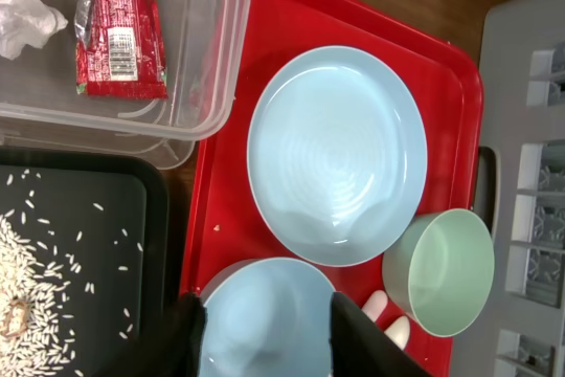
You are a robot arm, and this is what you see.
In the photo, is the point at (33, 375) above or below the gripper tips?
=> below
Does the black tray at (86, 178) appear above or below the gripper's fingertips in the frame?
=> above
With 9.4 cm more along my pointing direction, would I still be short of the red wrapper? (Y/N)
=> Y
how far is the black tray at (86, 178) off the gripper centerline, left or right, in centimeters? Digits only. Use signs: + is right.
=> -12.0
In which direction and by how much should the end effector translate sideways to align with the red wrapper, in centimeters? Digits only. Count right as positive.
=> -9.4
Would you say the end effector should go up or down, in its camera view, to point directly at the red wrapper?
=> up
